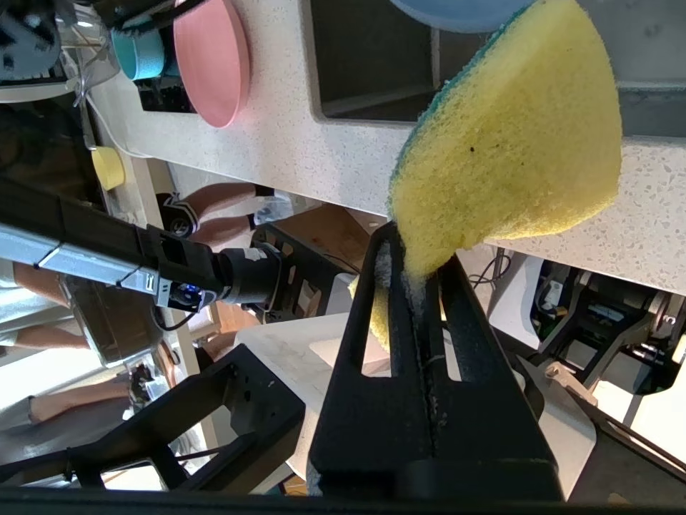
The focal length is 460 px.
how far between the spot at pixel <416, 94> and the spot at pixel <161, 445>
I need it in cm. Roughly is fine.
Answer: 54cm
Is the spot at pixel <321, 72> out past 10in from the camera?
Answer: Yes
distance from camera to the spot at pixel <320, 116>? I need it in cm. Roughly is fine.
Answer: 56cm
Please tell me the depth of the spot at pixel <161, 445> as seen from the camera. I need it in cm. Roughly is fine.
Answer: 36cm
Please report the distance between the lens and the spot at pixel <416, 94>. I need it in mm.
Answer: 660mm
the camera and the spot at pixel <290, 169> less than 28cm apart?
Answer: No
